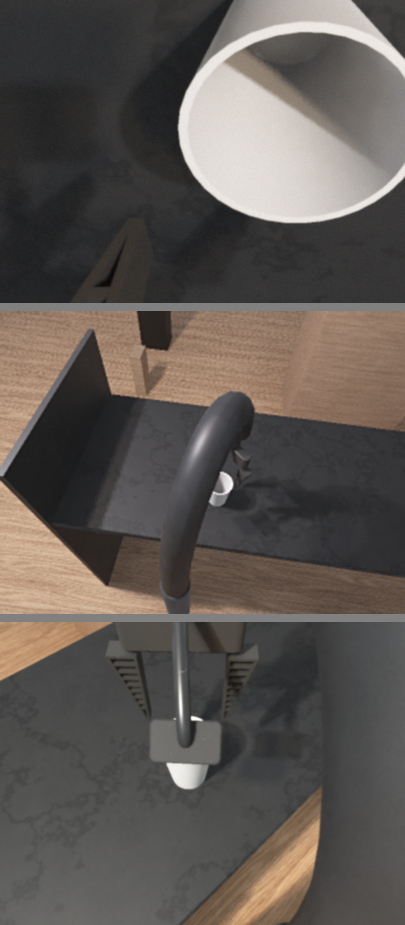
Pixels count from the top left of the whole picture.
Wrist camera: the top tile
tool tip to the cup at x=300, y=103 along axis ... 9.6 centimeters
